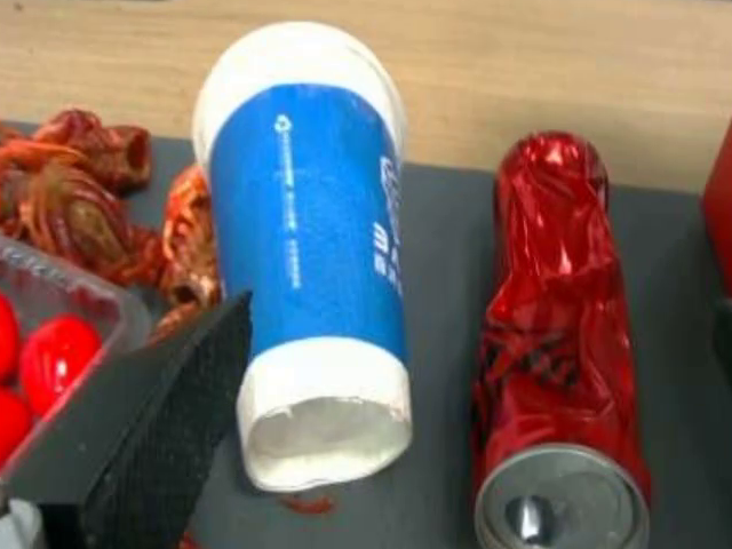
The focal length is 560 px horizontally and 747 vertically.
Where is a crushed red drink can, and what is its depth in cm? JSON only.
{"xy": [563, 480], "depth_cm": 16.8}
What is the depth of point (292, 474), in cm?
19.6
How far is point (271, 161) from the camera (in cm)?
19.7
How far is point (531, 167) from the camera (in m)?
0.241
